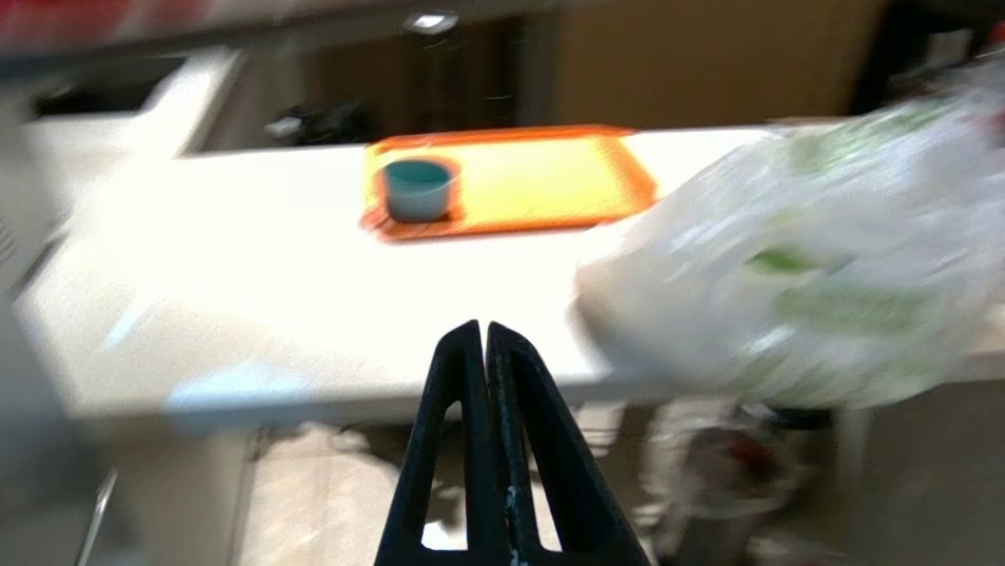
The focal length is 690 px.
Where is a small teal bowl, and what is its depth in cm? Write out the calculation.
Position in the image: (420, 177)
Edges: (386, 191), (451, 191)
Size in pixels = 451 - 386 = 65 px
Real size ~ 8.5 cm
Distance from the camera = focal length * real size / size in pixels = 690 * 8.5 / 65 = 90.2 cm
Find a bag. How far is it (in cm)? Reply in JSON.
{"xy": [795, 283], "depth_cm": 57.3}
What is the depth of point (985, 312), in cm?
62.8
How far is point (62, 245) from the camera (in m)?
0.91
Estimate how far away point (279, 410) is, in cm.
66.9
